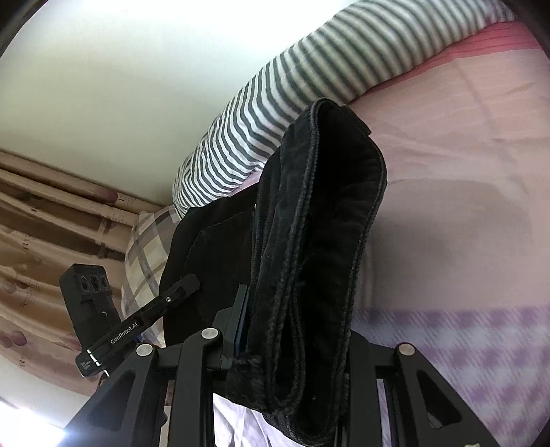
Estimate the camera's range to the spot at pixel (94, 214).
=> Estimated at 75.1 cm.
From this vantage point, how far off is the spot at pixel (424, 300)?
=> Maybe 11.3 cm.
Depth reading at the spot at pixel (114, 168)?
=> It's 67.3 cm away.
Is distance camera to the spot at pixel (123, 126) smaller than 30 cm?
=> No
What distance is the spot at pixel (197, 151) from the camera at?
=> Depth: 42.6 cm.
How far is the spot at pixel (98, 167) from where the picture was taken?
=> It's about 65.8 cm away.
If I'm looking through this camera, how far away is the spot at pixel (415, 94)?
=> Approximately 16.5 cm.
